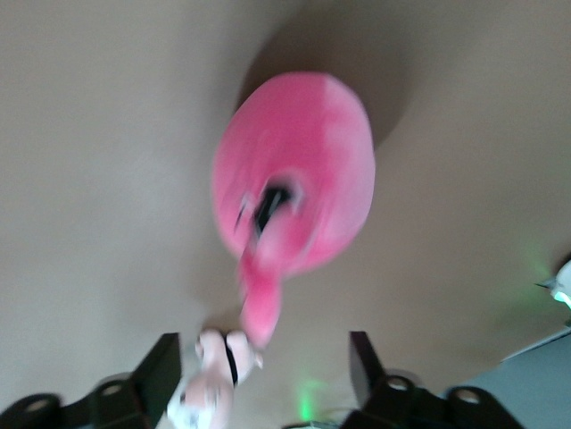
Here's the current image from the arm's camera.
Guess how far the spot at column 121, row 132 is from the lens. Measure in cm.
36 cm
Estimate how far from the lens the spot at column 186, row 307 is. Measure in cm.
61 cm
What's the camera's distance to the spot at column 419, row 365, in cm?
83 cm
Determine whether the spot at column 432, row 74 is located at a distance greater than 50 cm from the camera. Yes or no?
No
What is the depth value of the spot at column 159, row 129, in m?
0.36 m
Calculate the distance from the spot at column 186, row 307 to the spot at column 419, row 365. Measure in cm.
58 cm
